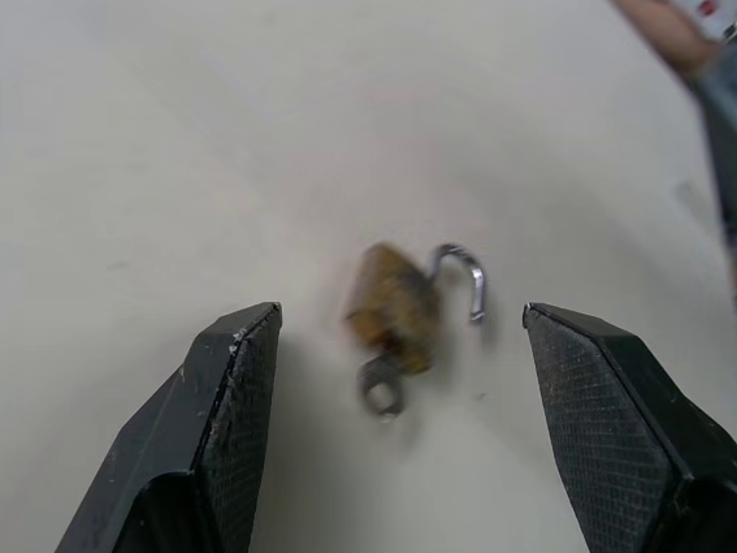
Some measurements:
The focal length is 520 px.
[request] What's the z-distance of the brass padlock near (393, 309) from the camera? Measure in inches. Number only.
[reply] 4.2
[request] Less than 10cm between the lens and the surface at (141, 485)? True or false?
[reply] true
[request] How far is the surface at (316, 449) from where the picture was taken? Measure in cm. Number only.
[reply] 9.6
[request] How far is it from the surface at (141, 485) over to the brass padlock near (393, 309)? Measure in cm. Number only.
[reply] 6.1
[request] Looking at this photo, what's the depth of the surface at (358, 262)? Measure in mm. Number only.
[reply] 125
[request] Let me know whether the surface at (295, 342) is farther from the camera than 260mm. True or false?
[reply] false
